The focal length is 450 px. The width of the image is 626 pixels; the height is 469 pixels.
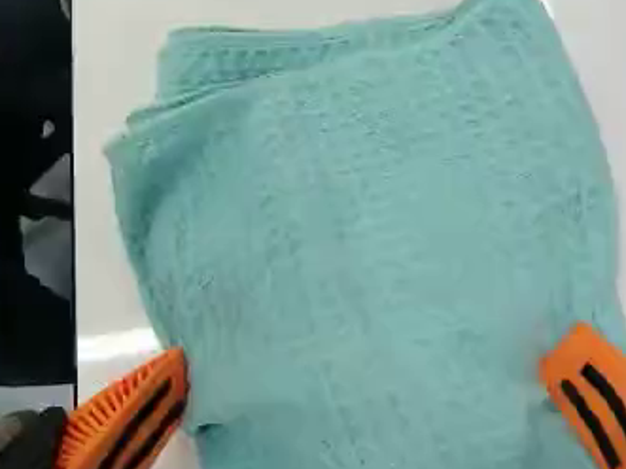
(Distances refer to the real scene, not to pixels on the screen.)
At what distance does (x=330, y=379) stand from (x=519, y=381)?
4.9cm

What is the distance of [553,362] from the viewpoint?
0.354 feet

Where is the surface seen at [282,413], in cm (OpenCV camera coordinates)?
(-0.8, 4.7, 11.8)

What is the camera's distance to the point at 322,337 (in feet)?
0.392

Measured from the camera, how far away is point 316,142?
0.438 ft

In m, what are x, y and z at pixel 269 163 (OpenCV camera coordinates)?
(-0.012, -0.020, 0.134)

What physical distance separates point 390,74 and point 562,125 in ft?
0.174

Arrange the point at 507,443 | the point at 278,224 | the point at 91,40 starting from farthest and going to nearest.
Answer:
the point at 91,40
the point at 278,224
the point at 507,443

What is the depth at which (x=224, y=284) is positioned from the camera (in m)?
0.130

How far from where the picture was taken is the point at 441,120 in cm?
13.2

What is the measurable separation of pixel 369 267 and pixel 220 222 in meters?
0.046

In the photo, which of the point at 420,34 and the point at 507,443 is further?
the point at 420,34

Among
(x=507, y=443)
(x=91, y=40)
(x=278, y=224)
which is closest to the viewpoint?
(x=507, y=443)

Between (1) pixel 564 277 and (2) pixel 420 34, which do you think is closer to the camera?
(1) pixel 564 277

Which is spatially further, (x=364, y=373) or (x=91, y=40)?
(x=91, y=40)

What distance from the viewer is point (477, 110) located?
13.1cm

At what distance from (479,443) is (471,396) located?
0.039 ft

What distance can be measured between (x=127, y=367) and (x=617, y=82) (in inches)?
7.08

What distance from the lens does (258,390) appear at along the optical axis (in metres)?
0.120

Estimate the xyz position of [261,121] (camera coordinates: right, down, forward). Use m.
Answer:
(-0.015, -0.032, 0.137)

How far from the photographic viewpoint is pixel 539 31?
0.135m

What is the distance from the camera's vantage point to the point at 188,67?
14.8 cm

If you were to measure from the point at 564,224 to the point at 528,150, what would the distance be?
0.024m
